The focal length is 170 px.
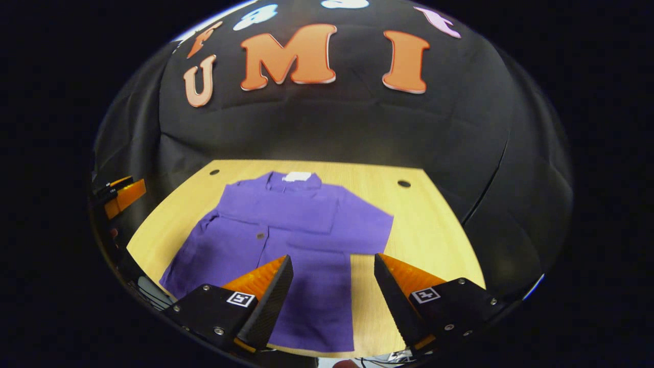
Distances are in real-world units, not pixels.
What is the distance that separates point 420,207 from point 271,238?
17.15 inches

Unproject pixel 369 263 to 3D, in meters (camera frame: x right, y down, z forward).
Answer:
(0.083, 0.168, 0.290)

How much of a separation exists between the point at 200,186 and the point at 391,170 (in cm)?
81.2

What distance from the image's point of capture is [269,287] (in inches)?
3.48

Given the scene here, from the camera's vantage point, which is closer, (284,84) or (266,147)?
(284,84)

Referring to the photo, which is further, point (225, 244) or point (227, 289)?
point (225, 244)

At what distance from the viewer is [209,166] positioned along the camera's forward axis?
2.275 ft

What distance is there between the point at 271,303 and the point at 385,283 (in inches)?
3.43

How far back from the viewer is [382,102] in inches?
18.24

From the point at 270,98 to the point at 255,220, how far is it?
18.19 inches

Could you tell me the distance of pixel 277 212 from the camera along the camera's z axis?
0.408 meters

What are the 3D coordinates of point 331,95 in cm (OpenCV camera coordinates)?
(1.3, -35.0, 46.4)

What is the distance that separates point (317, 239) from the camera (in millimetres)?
338

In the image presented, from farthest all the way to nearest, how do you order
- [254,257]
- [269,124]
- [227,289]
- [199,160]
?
[199,160], [269,124], [254,257], [227,289]

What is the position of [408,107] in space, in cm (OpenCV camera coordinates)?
(28.3, -32.3, 45.8)

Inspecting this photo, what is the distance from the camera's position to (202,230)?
0.316 metres

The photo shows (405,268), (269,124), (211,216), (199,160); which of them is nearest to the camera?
(405,268)

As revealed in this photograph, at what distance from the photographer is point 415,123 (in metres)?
0.505

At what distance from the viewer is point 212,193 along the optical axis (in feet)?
1.616

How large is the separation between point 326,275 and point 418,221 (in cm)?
29.6

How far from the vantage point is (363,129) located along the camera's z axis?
22.04 inches

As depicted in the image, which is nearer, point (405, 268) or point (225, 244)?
point (405, 268)

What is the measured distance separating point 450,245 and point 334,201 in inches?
13.99
